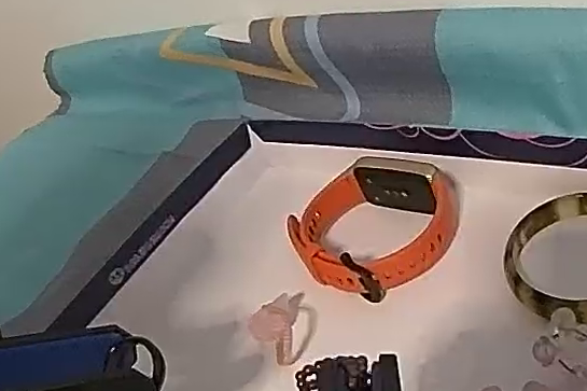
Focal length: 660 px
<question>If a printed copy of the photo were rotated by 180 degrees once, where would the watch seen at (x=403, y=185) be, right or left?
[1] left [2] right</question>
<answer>1</answer>
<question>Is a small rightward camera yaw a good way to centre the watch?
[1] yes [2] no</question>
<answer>1</answer>
